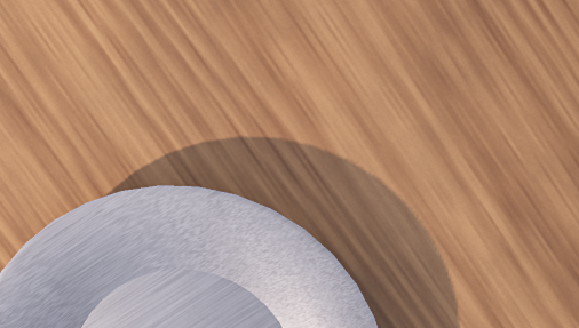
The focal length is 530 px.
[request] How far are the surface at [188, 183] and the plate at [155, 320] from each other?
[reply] 7.6 cm
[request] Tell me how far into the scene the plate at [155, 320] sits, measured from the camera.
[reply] 28.0 cm
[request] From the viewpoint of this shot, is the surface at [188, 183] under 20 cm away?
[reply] no
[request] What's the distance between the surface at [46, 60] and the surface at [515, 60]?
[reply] 24.3 cm
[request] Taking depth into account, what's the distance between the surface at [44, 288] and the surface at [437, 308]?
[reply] 20.7 cm
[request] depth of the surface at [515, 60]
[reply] 27.5 cm
